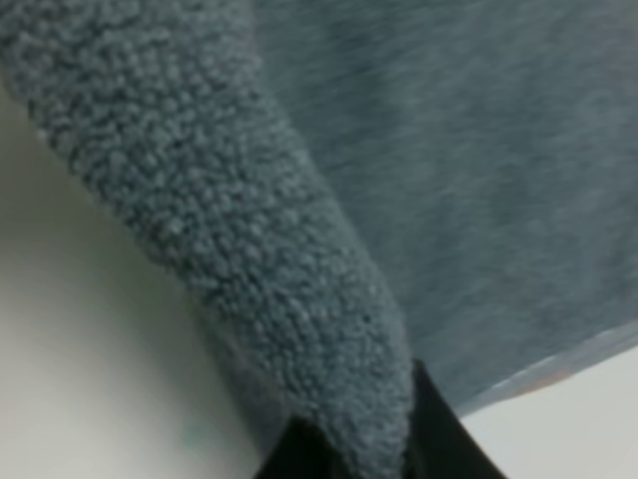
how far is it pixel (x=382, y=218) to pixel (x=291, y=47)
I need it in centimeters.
5.0 centimeters
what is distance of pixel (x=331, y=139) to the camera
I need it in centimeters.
19.3 centimeters
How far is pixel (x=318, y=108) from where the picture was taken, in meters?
0.192 meters
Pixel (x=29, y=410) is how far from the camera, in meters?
0.217 meters
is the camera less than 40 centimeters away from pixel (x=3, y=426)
yes
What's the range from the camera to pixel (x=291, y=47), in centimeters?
18.9 centimeters
